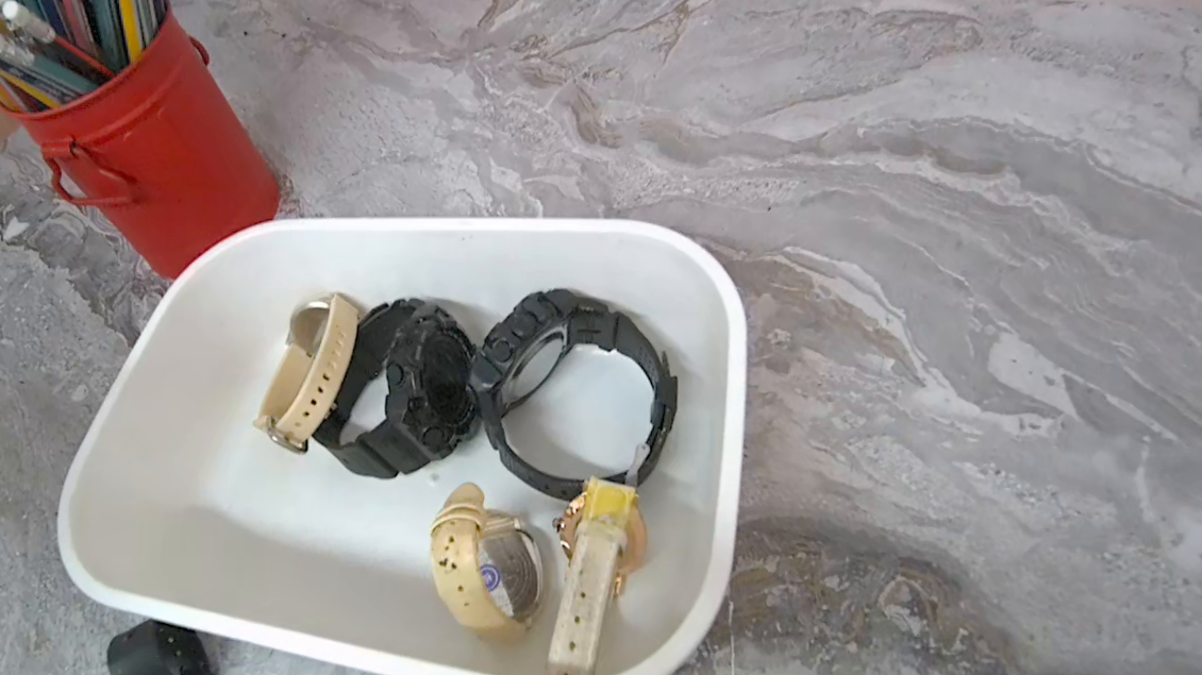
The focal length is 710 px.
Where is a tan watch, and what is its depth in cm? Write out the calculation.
Pixel: (299, 401)
Opposite edges: (283, 446), (336, 294)
Apparent size = √((336 − 283)² + (446 − 294)²) = 161 px
True size ≈ 7.1 cm
Distance from the camera = focal length × true size / apparent size = 710 × 7.1 / 161 = 31.3 cm
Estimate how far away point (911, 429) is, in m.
0.274
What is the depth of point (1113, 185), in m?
0.307
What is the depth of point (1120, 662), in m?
0.221
